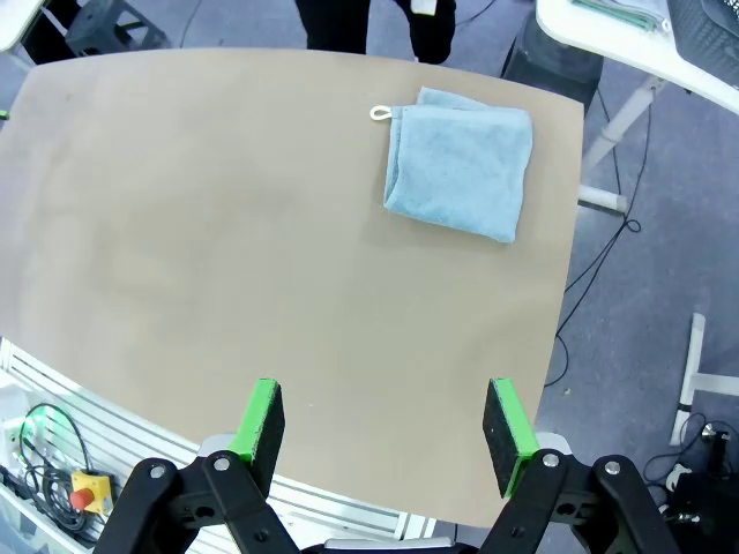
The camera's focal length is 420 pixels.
Q1. Determine whether the pale blue towel is narrower than 340 mm.
A1. Yes

Q2. Camera-to-pale blue towel range?
A2. Approx. 501 mm

